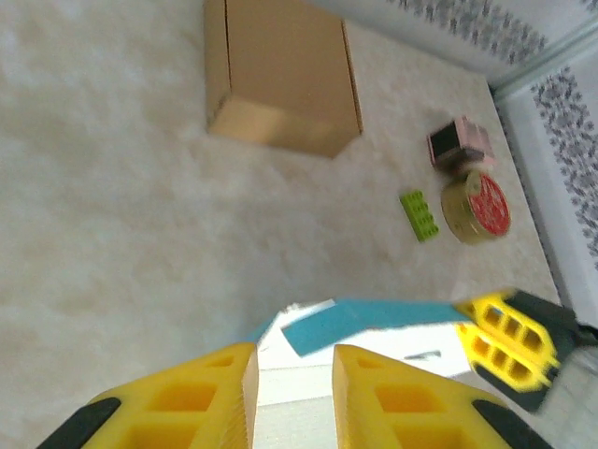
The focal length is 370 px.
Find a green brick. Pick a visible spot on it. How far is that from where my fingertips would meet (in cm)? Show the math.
Where the fingertips would meet: at (295, 361), depth ~ 9.4 cm
Green brick: at (416, 208), depth ~ 45.1 cm
Ahead = object depth - fingertip depth = 45.1 - 9.4 = 35.7 cm
Right of the fingertips ~ 15.1 cm
Down from the fingertips ~ -5.8 cm
Total distance = sqrt(ahead**2 + right**2 + down**2) = sqrt(35.7**2 + 15.1**2 + (-5.8)**2) = 39.2 cm
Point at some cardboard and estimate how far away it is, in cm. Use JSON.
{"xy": [281, 91], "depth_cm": 33.8}
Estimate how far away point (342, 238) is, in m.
0.39
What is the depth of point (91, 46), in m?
0.31
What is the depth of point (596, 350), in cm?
17.8
